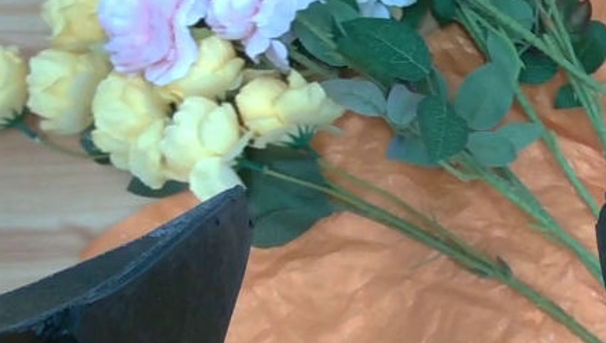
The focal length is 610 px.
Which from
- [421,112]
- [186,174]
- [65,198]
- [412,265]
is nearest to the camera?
[421,112]

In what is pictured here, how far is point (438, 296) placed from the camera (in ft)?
1.149

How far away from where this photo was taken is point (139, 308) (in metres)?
0.099

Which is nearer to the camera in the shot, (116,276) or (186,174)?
(116,276)

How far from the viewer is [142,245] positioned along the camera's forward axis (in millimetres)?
114

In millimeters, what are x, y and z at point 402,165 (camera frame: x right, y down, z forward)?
(61, -3, 364)

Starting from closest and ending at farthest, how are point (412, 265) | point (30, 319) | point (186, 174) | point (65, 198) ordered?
point (30, 319), point (186, 174), point (412, 265), point (65, 198)

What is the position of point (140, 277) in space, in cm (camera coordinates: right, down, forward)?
(-2.4, 1.6, 9.9)

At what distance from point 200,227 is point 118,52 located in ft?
0.755

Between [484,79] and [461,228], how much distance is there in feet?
0.299

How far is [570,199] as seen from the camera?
351 mm

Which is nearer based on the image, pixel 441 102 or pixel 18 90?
pixel 441 102

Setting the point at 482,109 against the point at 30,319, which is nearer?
the point at 30,319

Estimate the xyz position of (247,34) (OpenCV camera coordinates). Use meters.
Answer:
(-0.028, -0.072, 0.324)

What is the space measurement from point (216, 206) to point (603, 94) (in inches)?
11.64

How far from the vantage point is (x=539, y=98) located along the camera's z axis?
36.8cm

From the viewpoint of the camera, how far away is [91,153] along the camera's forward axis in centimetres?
39.0

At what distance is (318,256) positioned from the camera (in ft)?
1.191

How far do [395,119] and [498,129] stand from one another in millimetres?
64

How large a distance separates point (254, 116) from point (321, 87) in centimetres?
3.8

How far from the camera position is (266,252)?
1.201ft

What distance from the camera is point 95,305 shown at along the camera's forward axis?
88 millimetres

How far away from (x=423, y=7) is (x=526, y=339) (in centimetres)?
21.0
